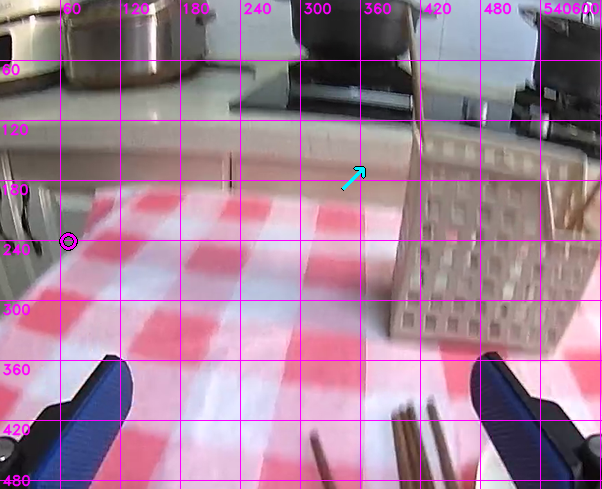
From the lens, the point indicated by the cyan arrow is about 505 mm away.
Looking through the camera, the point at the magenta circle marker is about 627 mm away.
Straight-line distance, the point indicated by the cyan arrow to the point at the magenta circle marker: 478 mm.
